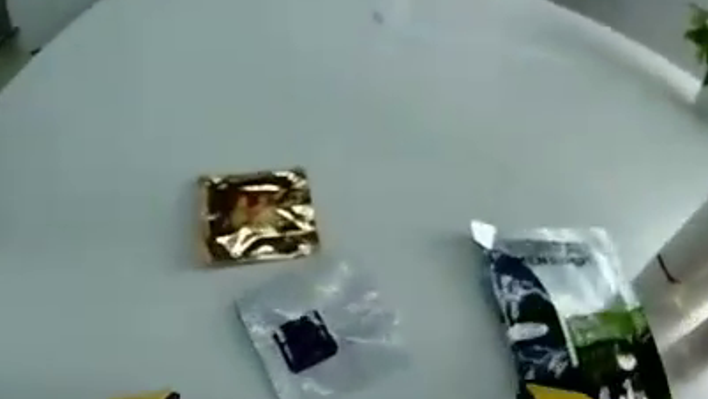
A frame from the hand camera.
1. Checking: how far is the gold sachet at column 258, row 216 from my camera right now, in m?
0.194 meters
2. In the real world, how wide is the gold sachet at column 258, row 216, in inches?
2.3 inches
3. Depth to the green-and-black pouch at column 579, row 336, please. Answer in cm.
16.3 centimeters
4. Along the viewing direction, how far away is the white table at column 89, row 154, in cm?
21.2 centimeters
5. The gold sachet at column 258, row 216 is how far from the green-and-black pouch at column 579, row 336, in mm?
185 millimeters
